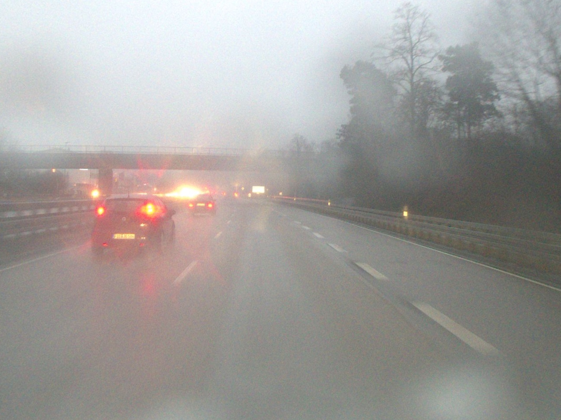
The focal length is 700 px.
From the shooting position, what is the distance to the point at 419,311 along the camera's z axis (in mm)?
9423

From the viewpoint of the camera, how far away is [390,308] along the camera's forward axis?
9605 millimetres

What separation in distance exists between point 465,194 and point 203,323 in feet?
116

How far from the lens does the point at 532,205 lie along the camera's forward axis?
35364 mm

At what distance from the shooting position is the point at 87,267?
1500 centimetres

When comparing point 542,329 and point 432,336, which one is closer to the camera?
point 432,336

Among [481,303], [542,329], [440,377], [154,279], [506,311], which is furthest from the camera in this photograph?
[154,279]

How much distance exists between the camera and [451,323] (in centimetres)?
869

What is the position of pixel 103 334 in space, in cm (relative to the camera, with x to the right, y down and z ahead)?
(-195, 131, 779)

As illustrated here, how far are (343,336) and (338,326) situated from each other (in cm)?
31

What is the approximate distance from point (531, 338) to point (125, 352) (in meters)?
4.52

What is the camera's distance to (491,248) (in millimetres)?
20161

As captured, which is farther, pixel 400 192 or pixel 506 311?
pixel 400 192

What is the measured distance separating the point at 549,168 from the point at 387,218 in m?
8.75

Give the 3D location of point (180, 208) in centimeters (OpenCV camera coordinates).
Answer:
(-621, -11, 4371)

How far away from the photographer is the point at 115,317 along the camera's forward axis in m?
8.77

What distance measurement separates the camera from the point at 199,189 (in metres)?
44.1

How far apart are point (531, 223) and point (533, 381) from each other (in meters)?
25.8

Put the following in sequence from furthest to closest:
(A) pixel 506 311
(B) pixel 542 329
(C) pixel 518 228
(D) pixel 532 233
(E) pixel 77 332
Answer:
(C) pixel 518 228 → (D) pixel 532 233 → (A) pixel 506 311 → (B) pixel 542 329 → (E) pixel 77 332

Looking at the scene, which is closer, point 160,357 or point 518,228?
point 160,357

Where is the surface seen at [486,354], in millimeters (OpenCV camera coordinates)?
(2072, 1384, 7095)

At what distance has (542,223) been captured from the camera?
30.0 meters

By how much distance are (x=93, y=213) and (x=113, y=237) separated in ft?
2.13
